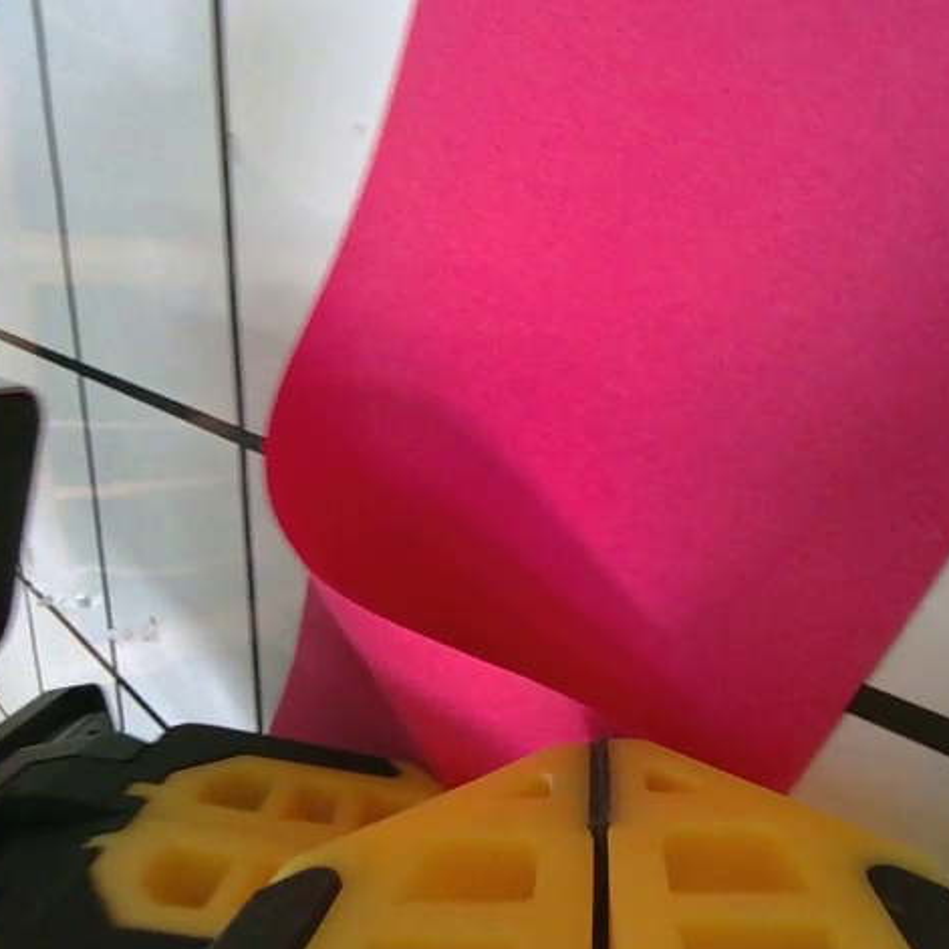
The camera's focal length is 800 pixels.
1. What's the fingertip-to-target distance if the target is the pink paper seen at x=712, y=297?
0.057 m.
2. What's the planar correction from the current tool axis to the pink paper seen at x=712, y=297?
Right 0.012 m; up 0.053 m.
